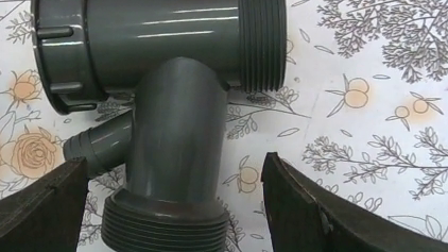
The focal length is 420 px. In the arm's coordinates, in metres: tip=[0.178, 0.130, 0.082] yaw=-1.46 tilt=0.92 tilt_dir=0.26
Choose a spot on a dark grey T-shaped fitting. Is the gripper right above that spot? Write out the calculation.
Dark grey T-shaped fitting: pixel (172, 40)
Spot straight below the gripper: (186, 162)
Gap right in the picture ≈ -0.006 m
Gap up in the picture ≈ 0.050 m
Picture right, in the arm's axes = (cos(yaw), sin(yaw)) = (cos(-1.46), sin(-1.46)) = (0.111, -0.994)
Picture up, in the arm's axes = (-sin(yaw), cos(yaw)) = (0.994, 0.111)
Move = gap right × picture right + gap up × picture up = -0.006 × (0.111, -0.994) + 0.050 × (0.994, 0.111) = (0.049, 0.012) m
Goal = tip + move = (0.178, 0.130) + (0.049, 0.012) = (0.227, 0.142) m
Length of the move = √(0.049² + 0.012²) = 0.050 m
Lined up (within 0.02 m)? 0.050 ≥ 0.02, so no
